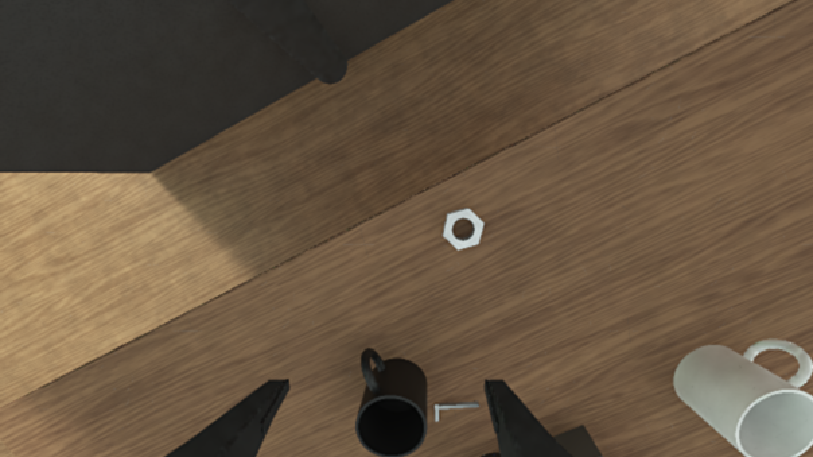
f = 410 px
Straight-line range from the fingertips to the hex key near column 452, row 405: 35.4 cm.
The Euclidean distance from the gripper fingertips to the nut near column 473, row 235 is 29.0 cm.
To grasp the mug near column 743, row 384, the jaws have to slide right.
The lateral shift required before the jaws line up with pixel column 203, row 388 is 25.5 cm left.
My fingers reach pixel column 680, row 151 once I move 28.4 cm right, 8.7 cm up and 30.5 cm forward.
